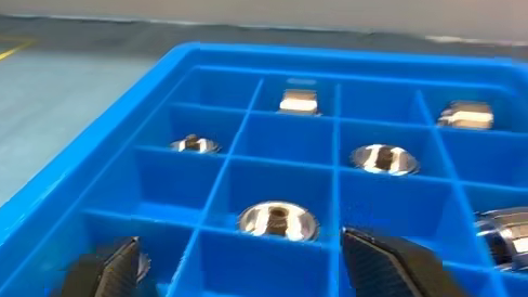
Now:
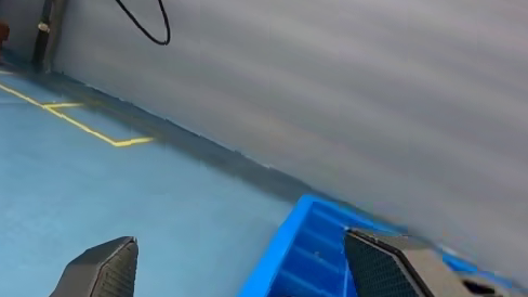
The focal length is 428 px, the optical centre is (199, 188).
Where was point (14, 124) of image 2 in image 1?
out of view
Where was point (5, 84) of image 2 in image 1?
out of view
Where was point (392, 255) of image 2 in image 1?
on the gripper
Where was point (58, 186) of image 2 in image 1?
out of view
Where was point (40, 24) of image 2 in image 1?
out of view
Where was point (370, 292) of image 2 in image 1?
on the gripper
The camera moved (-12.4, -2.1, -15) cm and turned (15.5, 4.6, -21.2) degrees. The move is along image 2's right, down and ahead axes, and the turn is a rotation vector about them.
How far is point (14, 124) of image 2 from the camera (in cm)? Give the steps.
Same point in image 1: out of view, so can't triangulate
Estimated depth ≈ 48.2 cm
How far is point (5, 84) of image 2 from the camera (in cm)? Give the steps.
Same point in image 1: out of view, so can't triangulate
Estimated depth ≈ 62.4 cm
